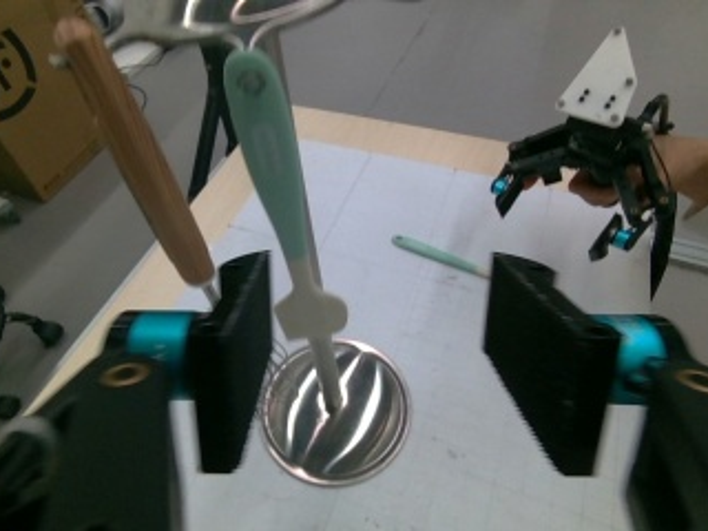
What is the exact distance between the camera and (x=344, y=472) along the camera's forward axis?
42.7 cm

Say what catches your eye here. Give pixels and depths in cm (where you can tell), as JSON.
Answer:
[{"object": "wooden-handled utensil", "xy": [136, 155], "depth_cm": 16.7}, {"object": "mint-green handle", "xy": [275, 167]}]

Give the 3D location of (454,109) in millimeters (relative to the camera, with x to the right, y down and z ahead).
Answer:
(368, -573, 1777)

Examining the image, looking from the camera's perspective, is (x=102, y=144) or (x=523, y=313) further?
(x=102, y=144)

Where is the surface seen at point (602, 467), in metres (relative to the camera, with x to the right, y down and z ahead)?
(0.217, 0.177, 0.427)

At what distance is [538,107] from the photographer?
175.7 cm

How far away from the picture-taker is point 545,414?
85 mm

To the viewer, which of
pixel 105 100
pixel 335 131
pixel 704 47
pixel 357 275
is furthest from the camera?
pixel 704 47

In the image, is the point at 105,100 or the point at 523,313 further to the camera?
the point at 105,100

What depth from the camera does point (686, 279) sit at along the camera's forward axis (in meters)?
1.291

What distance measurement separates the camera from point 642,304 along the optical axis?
0.528 meters

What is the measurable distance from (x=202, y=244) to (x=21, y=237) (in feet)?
5.323

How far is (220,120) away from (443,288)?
121.1cm

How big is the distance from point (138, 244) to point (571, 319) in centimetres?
153.7

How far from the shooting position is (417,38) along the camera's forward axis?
2.100 m

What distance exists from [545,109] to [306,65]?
38.09 inches

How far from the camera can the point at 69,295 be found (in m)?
1.338

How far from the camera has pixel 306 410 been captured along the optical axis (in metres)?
0.462
